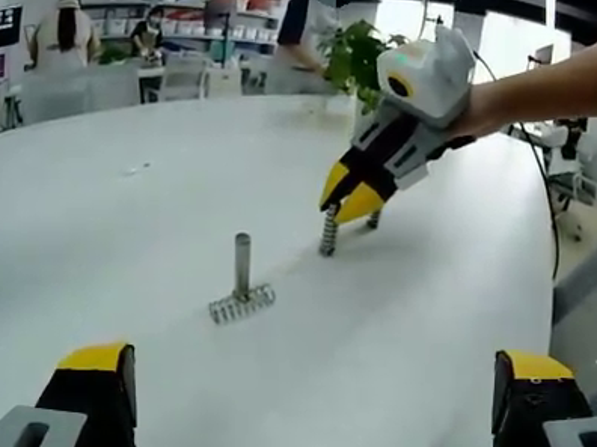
Please compare point x=190, y=92 and point x=400, y=310 and say which is nearer to the camera. Answer in a sentence.
Point x=400, y=310 is closer to the camera.
ok so point x=471, y=23 and point x=493, y=125, which one is further away from the camera in this shot
Answer in a sentence.
Point x=471, y=23 is further.
Could you work out the distance between point x=493, y=125 and point x=187, y=203 (inches)? Tell me briefly.
Close to 14.2 inches.
please estimate depth for point x=187, y=203
In inches, please. Tell me briefly.
15.1 inches from the camera.
depth check: point x=342, y=232 vs point x=261, y=44, which is farther
Answer in a sentence.
I'd go with point x=261, y=44.
